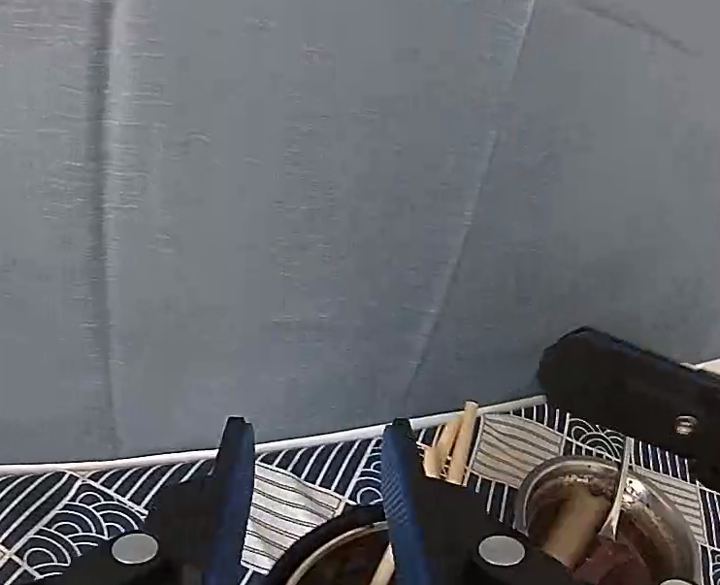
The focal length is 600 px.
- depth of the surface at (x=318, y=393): 384 millimeters
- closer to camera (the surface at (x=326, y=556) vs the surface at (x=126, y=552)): the surface at (x=126, y=552)
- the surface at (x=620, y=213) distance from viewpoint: 411 millimeters
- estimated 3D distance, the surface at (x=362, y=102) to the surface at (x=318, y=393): 192 millimeters
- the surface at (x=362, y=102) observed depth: 275 millimeters
